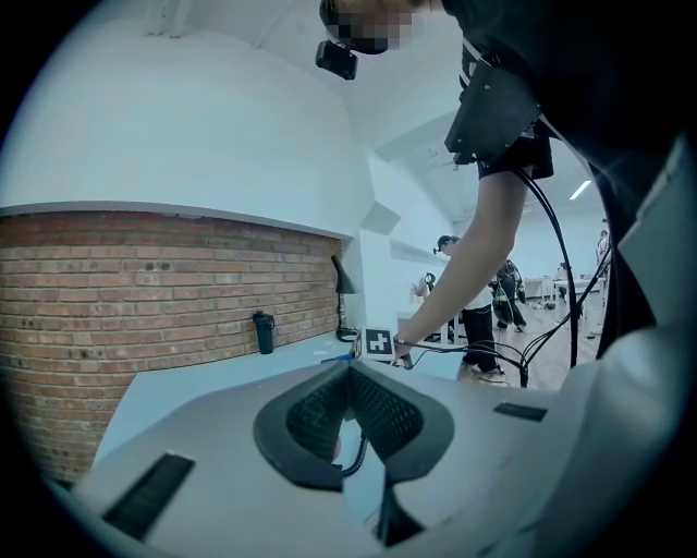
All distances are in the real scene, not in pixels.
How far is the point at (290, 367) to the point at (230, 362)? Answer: 24.9 centimetres
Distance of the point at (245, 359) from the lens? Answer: 57.2 centimetres
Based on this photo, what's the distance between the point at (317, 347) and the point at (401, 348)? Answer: 52.6 centimetres
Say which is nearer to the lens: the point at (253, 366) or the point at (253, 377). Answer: the point at (253, 377)
